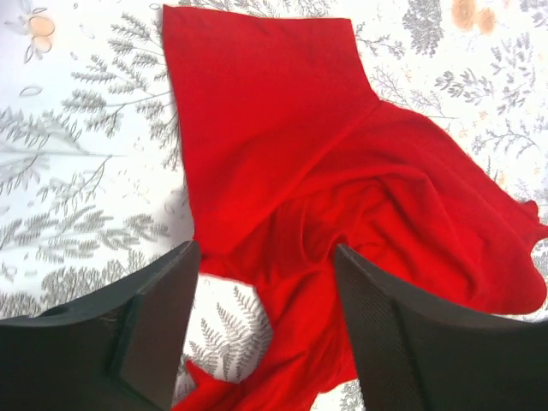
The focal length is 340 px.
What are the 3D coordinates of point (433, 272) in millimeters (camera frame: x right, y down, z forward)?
(187, 72, 375)

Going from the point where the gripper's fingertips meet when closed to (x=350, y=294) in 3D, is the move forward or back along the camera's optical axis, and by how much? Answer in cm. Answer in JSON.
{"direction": "back", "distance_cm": 3.2}

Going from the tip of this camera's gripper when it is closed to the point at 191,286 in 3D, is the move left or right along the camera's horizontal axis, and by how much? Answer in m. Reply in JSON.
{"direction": "left", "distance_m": 0.030}

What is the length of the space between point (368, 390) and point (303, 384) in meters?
0.201

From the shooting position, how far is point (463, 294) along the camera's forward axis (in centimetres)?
40.5

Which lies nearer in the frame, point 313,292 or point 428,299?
point 428,299

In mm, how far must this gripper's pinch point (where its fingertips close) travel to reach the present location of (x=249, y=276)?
134

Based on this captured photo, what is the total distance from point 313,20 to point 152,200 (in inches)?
7.62

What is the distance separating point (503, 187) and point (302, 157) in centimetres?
32.9

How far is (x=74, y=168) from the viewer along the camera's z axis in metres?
0.219

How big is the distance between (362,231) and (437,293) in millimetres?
136

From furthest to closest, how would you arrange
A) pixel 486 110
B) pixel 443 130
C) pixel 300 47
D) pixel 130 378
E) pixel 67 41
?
1. pixel 486 110
2. pixel 443 130
3. pixel 300 47
4. pixel 67 41
5. pixel 130 378

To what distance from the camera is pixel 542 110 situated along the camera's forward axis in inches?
17.55

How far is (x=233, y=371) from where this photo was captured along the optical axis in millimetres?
303

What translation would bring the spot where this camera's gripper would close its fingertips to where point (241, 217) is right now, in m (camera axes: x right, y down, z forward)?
(-0.018, -0.012, 0.096)

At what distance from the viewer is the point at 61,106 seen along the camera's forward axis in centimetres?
21.0

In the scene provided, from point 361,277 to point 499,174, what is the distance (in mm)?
429

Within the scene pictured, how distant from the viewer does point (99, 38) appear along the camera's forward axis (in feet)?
0.697

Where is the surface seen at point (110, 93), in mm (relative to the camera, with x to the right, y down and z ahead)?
(-104, -76, 221)

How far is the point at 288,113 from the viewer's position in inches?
10.88

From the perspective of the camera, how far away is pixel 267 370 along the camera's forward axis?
28.0 centimetres

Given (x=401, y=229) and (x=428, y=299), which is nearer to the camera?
(x=428, y=299)

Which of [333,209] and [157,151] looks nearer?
[157,151]

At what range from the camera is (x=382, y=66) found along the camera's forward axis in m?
0.315

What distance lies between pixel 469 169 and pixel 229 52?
30.7 cm

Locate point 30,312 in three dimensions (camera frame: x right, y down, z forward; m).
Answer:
(-0.159, 0.070, 0.223)

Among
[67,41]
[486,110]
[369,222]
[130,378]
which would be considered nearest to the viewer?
[130,378]
